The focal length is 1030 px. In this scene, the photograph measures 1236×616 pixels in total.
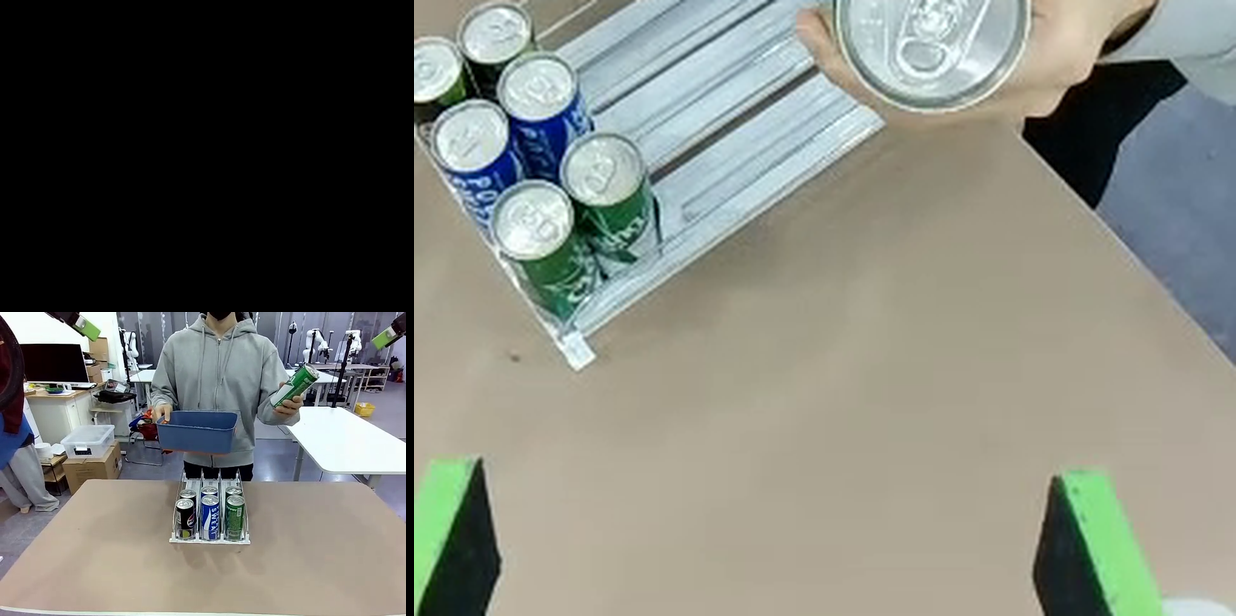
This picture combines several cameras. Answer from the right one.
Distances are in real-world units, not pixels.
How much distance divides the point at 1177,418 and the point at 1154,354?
0.164 ft

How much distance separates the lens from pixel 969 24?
344 millimetres

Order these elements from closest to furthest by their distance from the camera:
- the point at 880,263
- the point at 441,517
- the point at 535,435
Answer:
the point at 441,517, the point at 535,435, the point at 880,263

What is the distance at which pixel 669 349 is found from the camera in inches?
28.47

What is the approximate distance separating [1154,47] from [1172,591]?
41.5cm

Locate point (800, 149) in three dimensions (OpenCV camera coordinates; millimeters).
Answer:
(-18, -119, 771)

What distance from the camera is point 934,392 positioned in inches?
28.52

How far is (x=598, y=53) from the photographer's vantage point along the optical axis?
2.586 feet

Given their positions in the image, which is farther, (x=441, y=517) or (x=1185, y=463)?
(x=1185, y=463)

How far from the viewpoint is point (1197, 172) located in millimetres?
1815

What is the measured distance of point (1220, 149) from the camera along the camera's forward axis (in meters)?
1.834

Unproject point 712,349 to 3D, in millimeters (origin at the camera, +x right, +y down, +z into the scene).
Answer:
(-79, 30, 725)

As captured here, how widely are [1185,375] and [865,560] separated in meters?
0.273

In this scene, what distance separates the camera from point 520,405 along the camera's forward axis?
70.5 centimetres

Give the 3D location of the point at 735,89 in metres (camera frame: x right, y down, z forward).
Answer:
(-0.069, -0.169, 0.784)

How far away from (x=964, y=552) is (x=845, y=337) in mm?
172

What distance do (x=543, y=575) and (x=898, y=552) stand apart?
24.1 cm

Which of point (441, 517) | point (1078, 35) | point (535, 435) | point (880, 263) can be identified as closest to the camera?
point (441, 517)

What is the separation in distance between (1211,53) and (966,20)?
183 mm

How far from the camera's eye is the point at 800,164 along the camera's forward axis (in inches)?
30.21

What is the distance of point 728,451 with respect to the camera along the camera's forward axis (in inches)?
27.71

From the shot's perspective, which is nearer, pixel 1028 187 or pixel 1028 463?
pixel 1028 463
